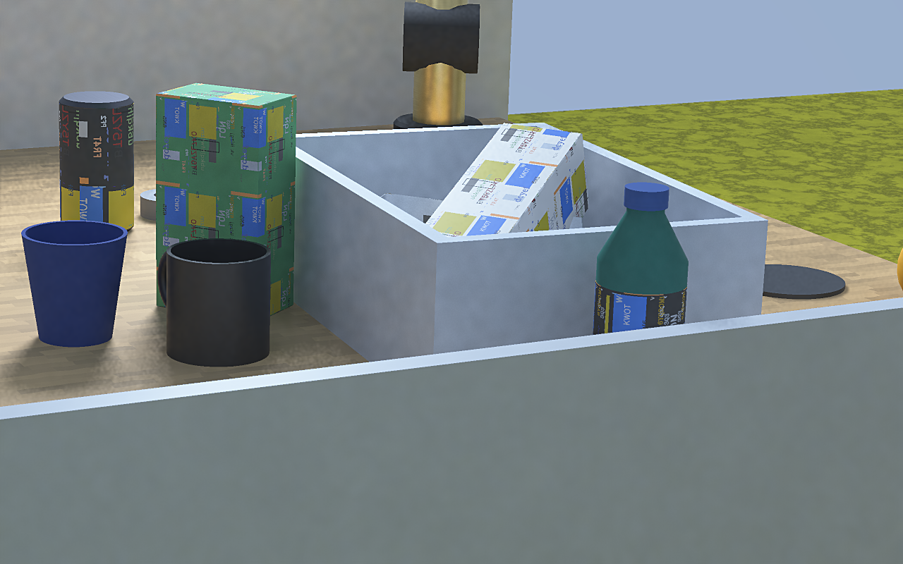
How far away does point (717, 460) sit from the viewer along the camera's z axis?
1.38 metres

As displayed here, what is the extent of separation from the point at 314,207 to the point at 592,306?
0.28m

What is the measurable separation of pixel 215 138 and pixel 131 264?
22.4cm

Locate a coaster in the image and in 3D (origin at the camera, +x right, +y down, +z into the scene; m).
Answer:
[800,283], at (0.298, 0.001, 1.872)

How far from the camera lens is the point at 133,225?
198.5cm

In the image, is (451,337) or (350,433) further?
(451,337)

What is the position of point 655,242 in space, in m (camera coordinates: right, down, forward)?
(0.136, -0.027, 1.458)

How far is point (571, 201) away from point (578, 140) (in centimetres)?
4.9

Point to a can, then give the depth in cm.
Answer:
(97, 158), 193.6 cm

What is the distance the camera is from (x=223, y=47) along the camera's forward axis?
239.9 cm

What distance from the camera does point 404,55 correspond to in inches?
91.20

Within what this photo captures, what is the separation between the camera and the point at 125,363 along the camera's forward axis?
159.7cm

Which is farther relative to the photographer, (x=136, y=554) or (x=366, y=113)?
(x=366, y=113)

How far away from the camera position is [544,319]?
1.53 m

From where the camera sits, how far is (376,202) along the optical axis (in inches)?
62.82

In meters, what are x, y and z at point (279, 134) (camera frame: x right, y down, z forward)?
(-0.134, -0.115, 1.702)

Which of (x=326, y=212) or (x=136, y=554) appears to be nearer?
(x=136, y=554)

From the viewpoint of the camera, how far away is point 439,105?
2.34 metres

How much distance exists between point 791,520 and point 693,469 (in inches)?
3.64
